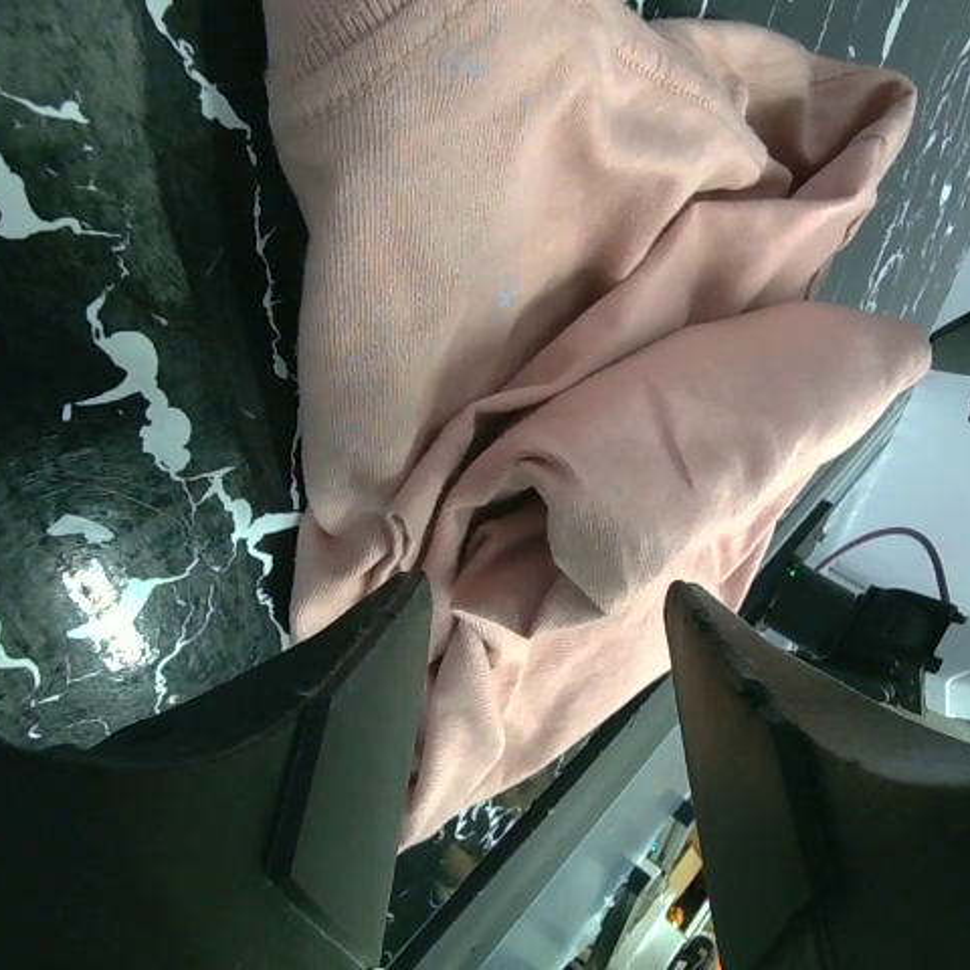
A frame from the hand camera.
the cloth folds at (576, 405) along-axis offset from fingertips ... 4 cm.
